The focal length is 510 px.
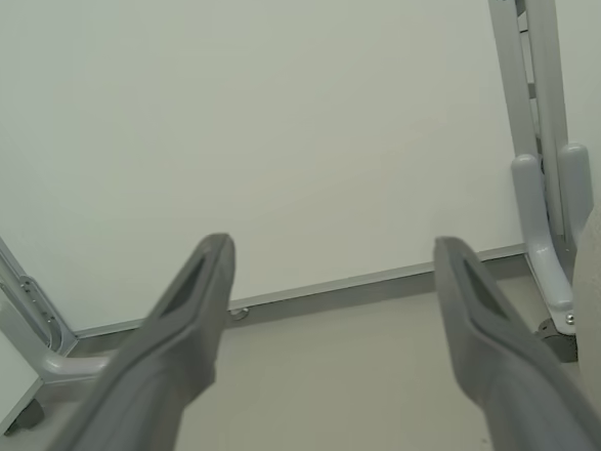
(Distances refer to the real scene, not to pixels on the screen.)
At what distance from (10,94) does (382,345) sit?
74.7cm

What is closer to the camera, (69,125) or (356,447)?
(356,447)

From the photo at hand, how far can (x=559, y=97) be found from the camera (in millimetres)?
692

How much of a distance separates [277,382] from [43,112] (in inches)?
23.68

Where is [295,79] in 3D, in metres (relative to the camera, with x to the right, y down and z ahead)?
(-0.008, -0.218, 0.744)

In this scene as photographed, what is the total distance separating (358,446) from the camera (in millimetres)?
700

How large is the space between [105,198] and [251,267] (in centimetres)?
28.8

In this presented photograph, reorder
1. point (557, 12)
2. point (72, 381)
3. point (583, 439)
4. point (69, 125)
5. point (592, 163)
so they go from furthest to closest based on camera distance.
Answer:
point (72, 381) → point (69, 125) → point (592, 163) → point (557, 12) → point (583, 439)

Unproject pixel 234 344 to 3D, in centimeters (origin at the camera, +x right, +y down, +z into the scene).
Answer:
(-12.8, 23.3, 99.4)

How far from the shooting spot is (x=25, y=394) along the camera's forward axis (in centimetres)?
94.1

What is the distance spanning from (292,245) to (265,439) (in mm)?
315

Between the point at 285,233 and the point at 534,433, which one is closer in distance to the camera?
the point at 534,433

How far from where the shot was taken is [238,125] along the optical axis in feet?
2.61

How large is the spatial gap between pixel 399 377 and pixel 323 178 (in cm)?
33.3

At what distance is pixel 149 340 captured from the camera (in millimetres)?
84

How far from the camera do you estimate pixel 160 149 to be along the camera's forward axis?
84.0 centimetres

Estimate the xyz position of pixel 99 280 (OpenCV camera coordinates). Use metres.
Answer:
(-0.397, 0.108, 1.007)

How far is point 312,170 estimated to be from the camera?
815mm

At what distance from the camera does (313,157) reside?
0.80 m

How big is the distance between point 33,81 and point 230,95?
1.087ft

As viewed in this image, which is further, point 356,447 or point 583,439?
point 356,447

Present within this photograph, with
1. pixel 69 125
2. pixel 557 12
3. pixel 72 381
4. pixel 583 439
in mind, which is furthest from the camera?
pixel 72 381

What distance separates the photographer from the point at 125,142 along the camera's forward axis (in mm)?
844
